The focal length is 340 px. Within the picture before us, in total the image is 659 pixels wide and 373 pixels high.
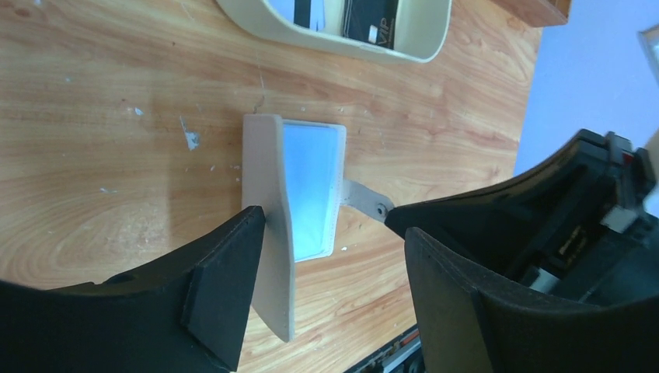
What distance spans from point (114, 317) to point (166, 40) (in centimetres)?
15.2

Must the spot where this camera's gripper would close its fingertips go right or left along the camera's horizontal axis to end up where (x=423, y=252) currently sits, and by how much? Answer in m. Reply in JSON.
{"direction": "right", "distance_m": 0.031}

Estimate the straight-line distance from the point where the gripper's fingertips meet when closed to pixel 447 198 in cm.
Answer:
8.7

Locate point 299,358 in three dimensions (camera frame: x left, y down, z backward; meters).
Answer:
(0.030, 0.143, -0.284)

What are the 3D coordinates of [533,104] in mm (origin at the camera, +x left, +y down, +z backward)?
(-404, -174, -678)

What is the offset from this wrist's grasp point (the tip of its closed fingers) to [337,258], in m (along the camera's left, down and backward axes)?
(-0.003, 0.041, -0.144)

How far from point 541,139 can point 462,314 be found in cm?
71.7

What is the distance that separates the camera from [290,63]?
21.7 centimetres

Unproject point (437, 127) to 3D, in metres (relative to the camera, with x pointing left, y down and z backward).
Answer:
(-0.115, -0.070, -0.380)

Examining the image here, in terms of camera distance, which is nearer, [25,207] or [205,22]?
[25,207]

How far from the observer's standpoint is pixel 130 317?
0.055 metres

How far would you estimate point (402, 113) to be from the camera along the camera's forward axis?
32.3 cm

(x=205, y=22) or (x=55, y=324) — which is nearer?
(x=55, y=324)

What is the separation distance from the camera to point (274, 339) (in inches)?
10.13

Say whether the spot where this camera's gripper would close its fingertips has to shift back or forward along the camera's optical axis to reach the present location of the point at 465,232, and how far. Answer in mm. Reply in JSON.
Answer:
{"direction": "forward", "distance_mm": 41}

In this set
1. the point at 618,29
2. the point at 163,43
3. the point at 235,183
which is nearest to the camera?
the point at 163,43

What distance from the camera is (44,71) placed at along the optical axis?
132mm

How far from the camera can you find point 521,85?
0.567 metres

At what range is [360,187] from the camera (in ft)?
0.833

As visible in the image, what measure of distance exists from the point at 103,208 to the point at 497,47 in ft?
1.634

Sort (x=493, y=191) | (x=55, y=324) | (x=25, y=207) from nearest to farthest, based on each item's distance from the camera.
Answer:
(x=55, y=324)
(x=25, y=207)
(x=493, y=191)

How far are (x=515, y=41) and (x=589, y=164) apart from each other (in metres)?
0.468

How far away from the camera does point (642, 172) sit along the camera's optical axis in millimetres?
132

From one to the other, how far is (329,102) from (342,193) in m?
0.071

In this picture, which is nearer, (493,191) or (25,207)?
(25,207)

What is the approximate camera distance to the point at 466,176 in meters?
0.472

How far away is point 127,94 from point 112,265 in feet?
0.273
